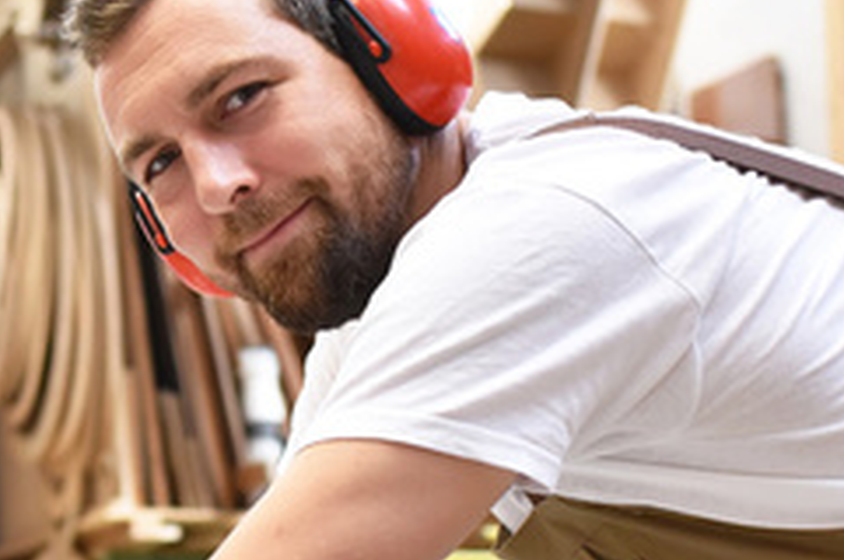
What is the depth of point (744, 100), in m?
4.930
